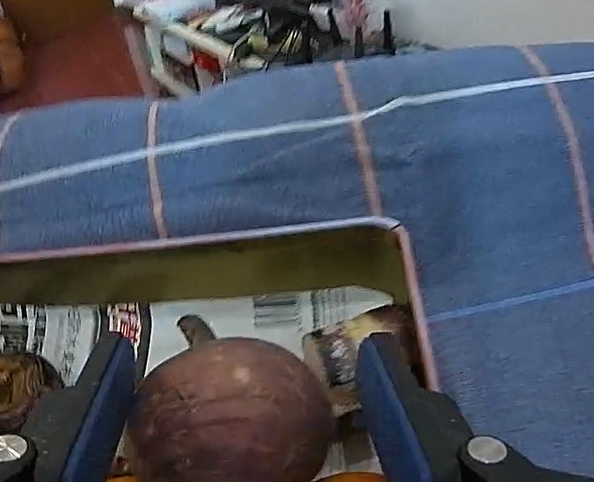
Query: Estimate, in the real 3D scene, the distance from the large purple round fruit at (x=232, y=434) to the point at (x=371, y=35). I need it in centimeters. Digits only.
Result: 118
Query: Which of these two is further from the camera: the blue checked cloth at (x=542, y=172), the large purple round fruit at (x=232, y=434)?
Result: blue checked cloth
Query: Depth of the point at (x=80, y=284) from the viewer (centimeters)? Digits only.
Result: 20
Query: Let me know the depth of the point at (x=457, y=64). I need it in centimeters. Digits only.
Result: 23
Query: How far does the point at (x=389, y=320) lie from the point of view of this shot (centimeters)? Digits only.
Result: 16
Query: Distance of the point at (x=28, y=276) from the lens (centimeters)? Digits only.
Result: 20
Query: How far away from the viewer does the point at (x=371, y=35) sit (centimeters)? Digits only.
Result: 116
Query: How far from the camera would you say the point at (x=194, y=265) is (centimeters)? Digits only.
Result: 20
